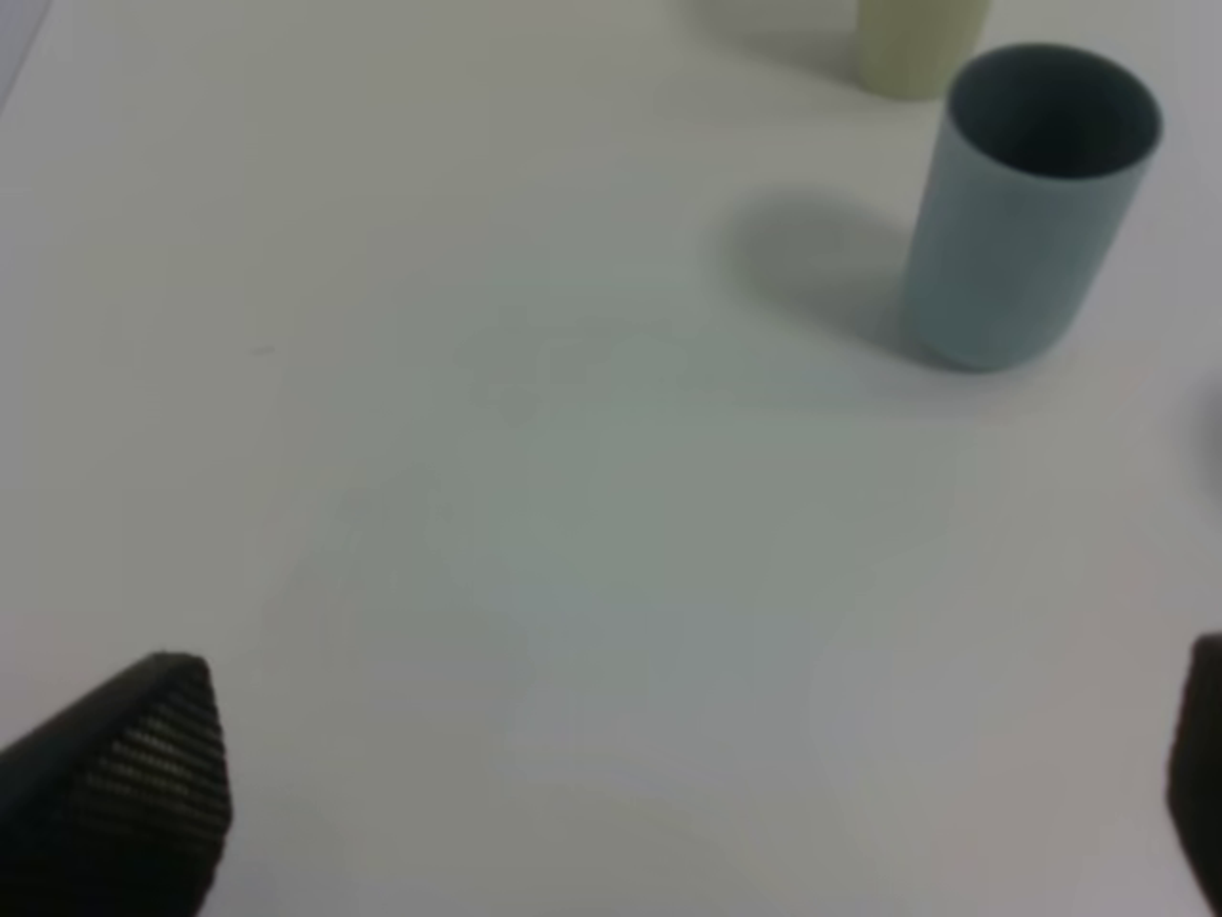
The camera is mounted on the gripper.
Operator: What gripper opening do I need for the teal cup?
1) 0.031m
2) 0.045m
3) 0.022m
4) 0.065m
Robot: 4) 0.065m
